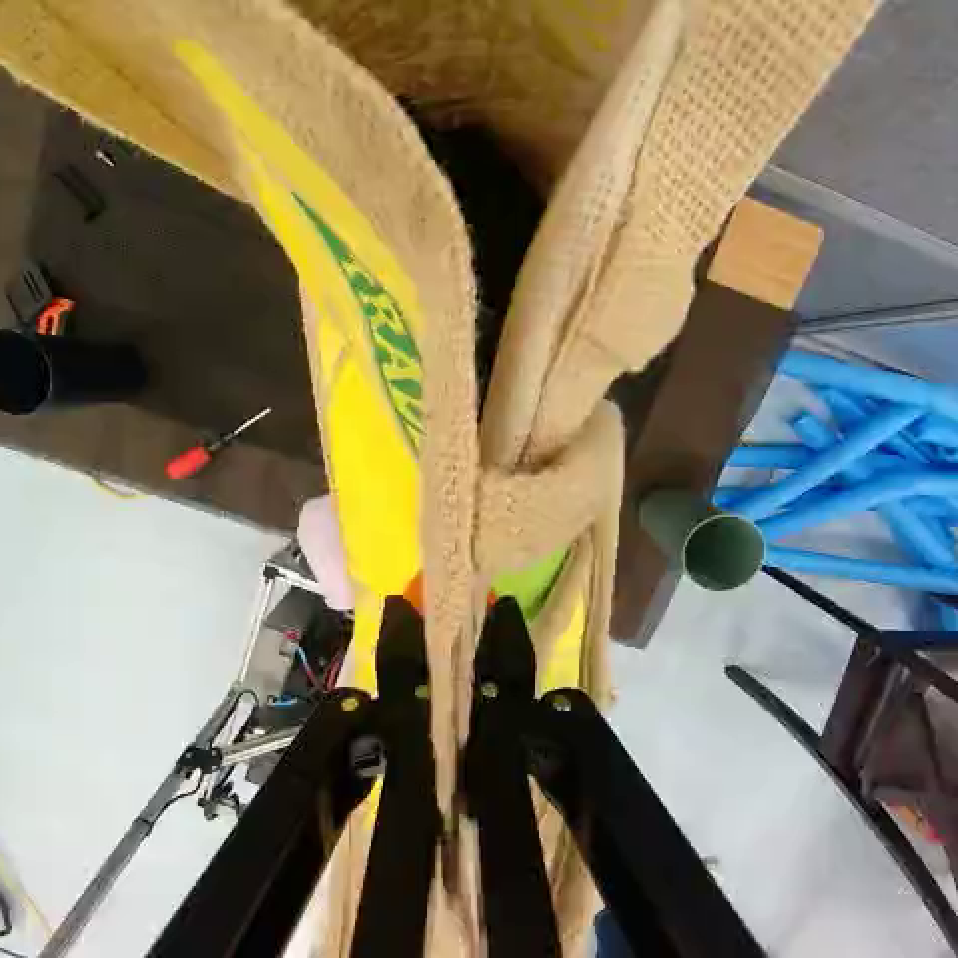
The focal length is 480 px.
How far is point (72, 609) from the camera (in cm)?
139.7
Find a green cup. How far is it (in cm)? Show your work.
Pixel: (711, 543)
Opposite edges: (640, 511), (758, 570)
Apparent size = √((758 − 640)² + (570 − 511)²) = 132 px
Physical size ≈ 15.5 cm
Depth = focal length × physical size / apparent size = 480 × 15.5 / 132 = 56.4 cm
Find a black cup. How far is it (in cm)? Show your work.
Pixel: (24, 370)
Opposite edges: (59, 338), (59, 406)
Apparent size = 406 − 338 = 68 px
Physical size ≈ 6.9 cm
Depth = focal length × physical size / apparent size = 480 × 6.9 / 68 = 48.7 cm
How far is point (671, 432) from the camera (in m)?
0.63
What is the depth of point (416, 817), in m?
0.10
